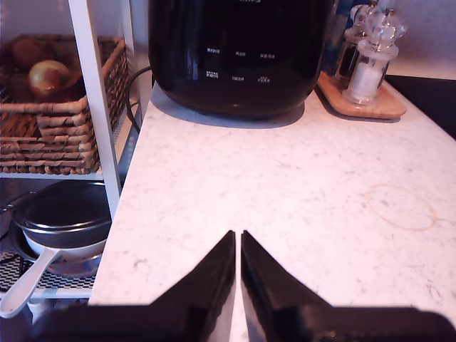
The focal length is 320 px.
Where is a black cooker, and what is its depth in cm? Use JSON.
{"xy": [239, 50], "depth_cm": 36.6}
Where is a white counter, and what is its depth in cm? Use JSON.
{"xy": [286, 199], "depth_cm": 33.1}
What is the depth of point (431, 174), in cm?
39.5
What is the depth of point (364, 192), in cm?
35.4
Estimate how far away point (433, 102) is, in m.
0.59
